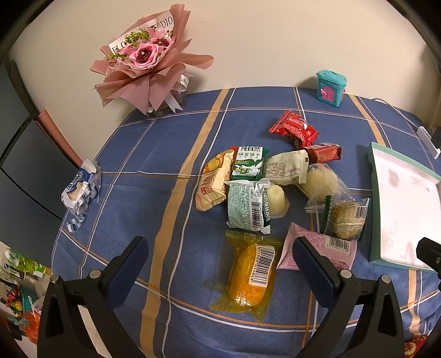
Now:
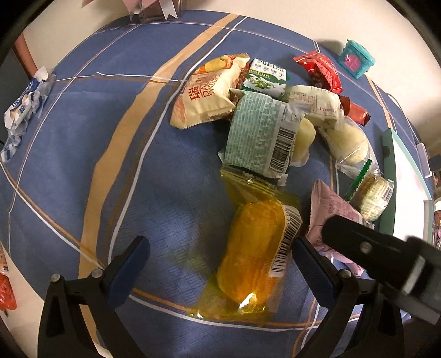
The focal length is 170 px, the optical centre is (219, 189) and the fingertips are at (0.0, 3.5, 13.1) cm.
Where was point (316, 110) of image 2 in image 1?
[285, 173]
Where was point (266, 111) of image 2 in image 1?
[242, 194]
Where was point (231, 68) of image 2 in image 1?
[222, 165]
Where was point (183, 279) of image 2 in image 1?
[213, 296]
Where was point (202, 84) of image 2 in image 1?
[207, 185]
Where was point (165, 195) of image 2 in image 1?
[199, 250]
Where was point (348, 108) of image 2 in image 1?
[315, 155]
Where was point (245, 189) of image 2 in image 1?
[240, 241]
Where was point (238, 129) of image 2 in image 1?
[231, 207]
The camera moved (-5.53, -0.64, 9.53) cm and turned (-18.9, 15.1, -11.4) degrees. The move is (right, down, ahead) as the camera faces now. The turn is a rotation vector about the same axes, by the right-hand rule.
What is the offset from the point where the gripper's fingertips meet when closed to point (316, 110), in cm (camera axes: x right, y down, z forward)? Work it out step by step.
Same point in image 1: (285, 173)
Lens distortion: too large to triangulate
Estimated depth: about 13.9 cm
Right of the camera: about 9.9 cm
Down from the camera: about -8.0 cm
From the fingertips = (right, down, depth) - fingertips = (9.9, -8.0, 13.9) - (0.0, 3.5, 13.1) = (9.9, -11.5, 0.8) cm
Would the fingertips close on that exact spot? no
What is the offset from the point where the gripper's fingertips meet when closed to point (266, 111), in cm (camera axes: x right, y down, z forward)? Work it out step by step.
Same point in image 1: (242, 194)
Lens distortion: too large to triangulate
Estimated depth: about 11.1 cm
Right of the camera: about 3.4 cm
Down from the camera: about -5.7 cm
From the fingertips = (right, down, depth) - fingertips = (3.4, -5.7, 11.1) - (0.0, 3.5, 13.1) = (3.4, -9.2, -2.0) cm
Would the fingertips close on that exact spot? no
